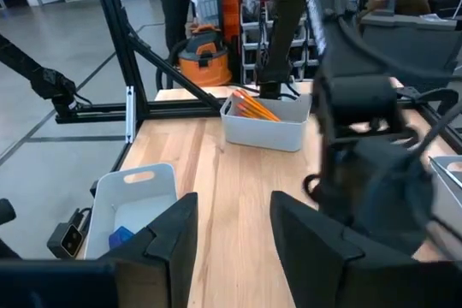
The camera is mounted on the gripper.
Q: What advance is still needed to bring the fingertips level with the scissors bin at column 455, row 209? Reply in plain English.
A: 9.2 inches ahead.
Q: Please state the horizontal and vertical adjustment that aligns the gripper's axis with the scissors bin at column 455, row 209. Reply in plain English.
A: Go 13.2 inches to the right and 5.9 inches down.
